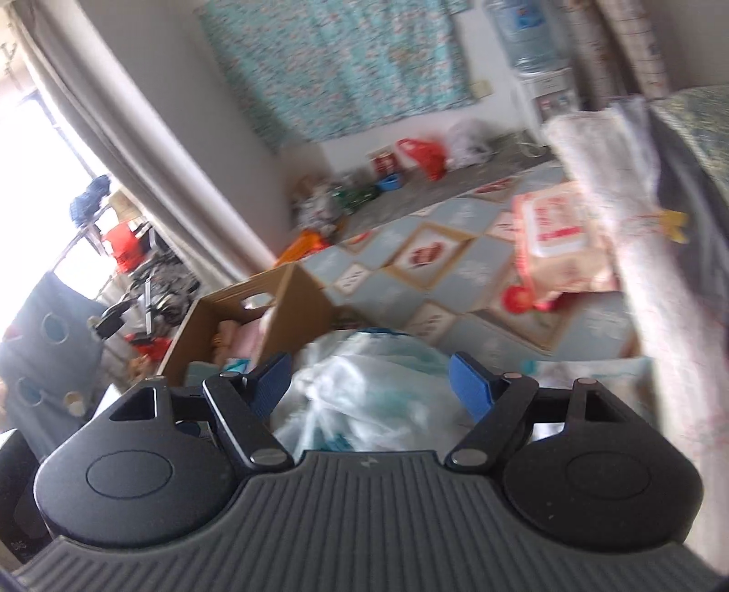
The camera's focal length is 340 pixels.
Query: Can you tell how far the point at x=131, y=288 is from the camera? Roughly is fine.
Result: 195 cm
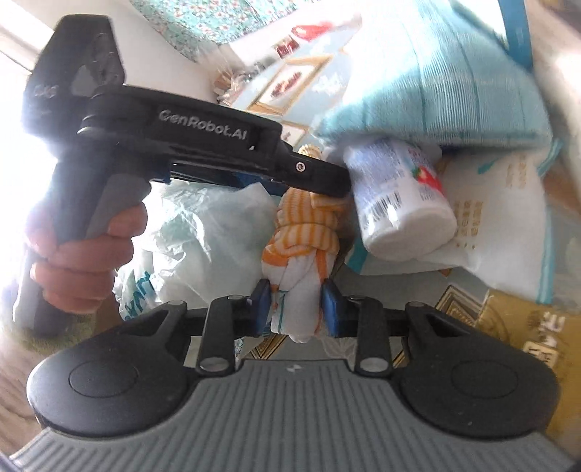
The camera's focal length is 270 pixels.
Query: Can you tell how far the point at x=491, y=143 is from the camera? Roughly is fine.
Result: 11 cm
